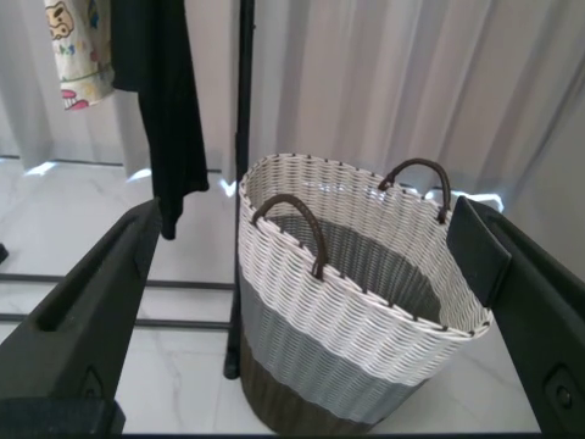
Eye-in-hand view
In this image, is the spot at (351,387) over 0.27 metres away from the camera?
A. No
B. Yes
B
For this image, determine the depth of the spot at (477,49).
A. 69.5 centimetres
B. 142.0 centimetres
B
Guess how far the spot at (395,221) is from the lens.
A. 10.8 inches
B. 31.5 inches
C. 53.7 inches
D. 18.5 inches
B
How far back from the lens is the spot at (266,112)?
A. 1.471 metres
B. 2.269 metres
A
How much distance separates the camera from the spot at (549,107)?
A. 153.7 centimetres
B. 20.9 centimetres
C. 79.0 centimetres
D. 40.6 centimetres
A
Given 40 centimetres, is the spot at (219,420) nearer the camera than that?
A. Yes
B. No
B
